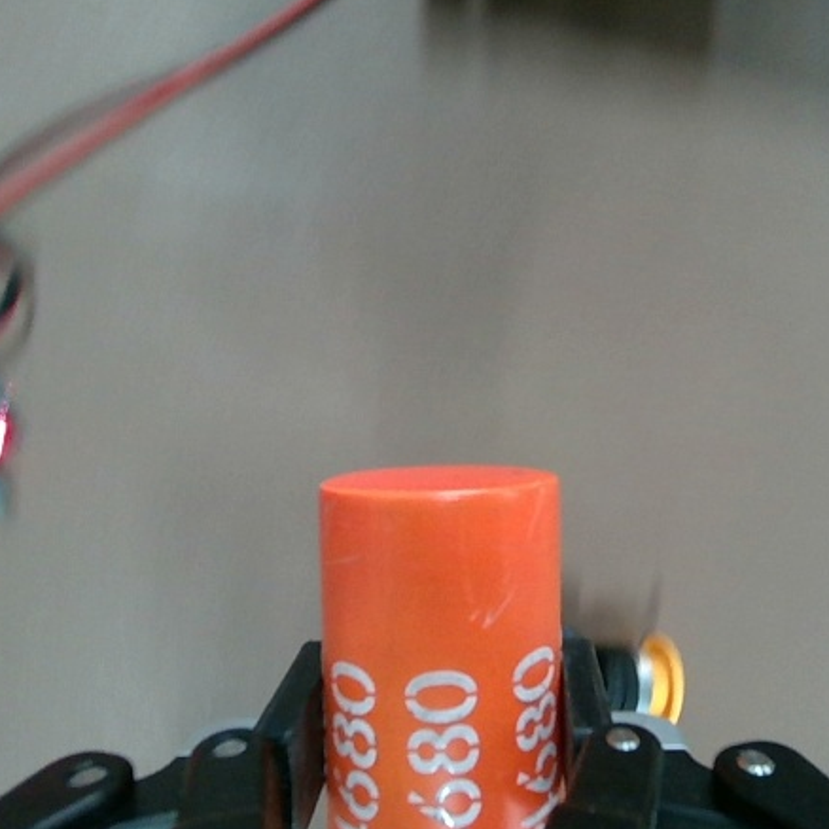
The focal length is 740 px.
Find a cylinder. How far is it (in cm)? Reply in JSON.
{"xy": [440, 555], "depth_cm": 11.9}
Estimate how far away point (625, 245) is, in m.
0.291
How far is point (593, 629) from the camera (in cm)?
30.4
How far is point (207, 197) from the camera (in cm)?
24.5
